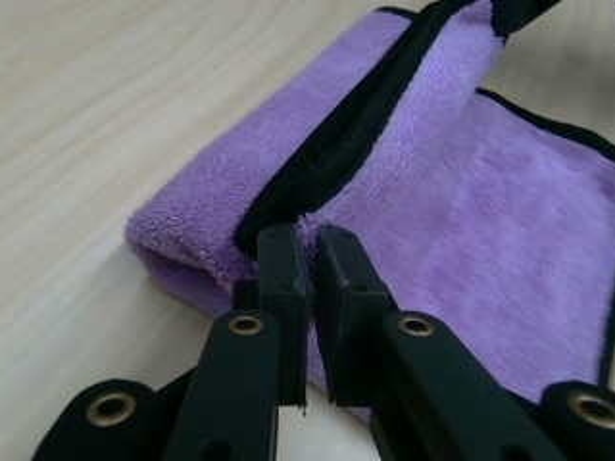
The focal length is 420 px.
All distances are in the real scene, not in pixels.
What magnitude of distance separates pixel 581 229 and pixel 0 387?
0.262 m

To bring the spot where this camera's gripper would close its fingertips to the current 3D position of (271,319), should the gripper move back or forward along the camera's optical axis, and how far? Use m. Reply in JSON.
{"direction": "back", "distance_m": 0.042}

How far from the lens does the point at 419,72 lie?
186 mm

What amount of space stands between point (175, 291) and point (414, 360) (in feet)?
0.363

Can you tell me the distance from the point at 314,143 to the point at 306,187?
0.031 meters

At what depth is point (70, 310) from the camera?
0.144 m

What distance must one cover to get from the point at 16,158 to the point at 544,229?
249 millimetres

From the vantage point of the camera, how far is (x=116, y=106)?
0.662 feet

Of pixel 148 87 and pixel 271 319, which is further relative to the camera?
pixel 148 87

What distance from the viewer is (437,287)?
181 millimetres

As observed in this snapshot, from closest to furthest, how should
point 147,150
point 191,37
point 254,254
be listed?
1. point 254,254
2. point 147,150
3. point 191,37

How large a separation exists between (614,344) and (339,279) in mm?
168

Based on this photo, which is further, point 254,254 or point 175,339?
point 175,339

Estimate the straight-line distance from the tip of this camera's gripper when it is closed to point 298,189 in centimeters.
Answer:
1.9

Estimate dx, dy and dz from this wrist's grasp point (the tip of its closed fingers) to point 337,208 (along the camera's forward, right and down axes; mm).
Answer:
(15, 10, -14)

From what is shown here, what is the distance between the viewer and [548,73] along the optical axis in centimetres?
30.7

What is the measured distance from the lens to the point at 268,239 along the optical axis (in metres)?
0.095

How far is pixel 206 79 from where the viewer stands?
0.227 m

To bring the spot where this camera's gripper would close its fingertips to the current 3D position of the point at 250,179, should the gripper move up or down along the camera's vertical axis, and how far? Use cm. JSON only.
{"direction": "up", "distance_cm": 2.4}

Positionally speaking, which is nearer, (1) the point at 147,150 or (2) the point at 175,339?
(2) the point at 175,339

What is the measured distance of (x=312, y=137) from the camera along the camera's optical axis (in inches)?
5.76

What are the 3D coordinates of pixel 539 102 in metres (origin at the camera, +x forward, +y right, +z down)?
(0.285, 0.149, -0.083)

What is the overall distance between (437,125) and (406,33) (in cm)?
4.8

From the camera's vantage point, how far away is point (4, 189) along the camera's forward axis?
16.3cm

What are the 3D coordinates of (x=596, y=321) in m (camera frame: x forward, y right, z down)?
(0.194, 0.125, 0.040)

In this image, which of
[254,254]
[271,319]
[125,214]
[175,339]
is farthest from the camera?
[125,214]

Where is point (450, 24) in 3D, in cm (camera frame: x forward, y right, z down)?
(20.2, 6.7, -9.7)
